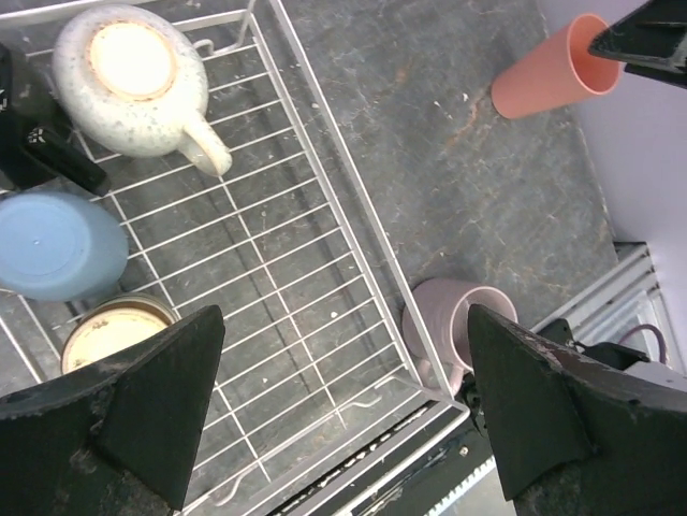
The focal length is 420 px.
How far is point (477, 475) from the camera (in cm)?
52.7
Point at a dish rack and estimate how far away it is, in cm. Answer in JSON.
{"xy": [318, 384], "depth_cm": 44.7}
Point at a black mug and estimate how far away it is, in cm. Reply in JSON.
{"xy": [37, 153], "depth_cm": 24.9}
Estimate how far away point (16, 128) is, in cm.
23.1
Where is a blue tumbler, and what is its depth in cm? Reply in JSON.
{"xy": [62, 246], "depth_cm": 22.8}
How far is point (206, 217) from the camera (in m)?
0.40
